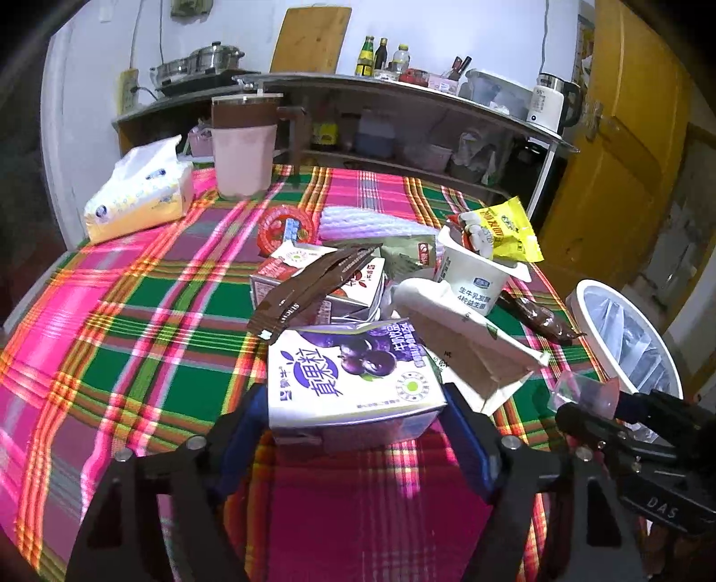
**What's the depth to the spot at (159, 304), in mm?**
Somewhere near 167 mm.

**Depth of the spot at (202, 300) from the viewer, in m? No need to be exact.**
The camera is 0.18 m from the spot at (202, 300).

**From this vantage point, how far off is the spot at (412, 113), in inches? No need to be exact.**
I'd estimate 39 in.

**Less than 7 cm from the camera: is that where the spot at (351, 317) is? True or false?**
false

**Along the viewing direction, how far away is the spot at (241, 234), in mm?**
Roughly 245 mm.

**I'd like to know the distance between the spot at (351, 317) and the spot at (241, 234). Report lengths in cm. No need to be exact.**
Roughly 17 cm.

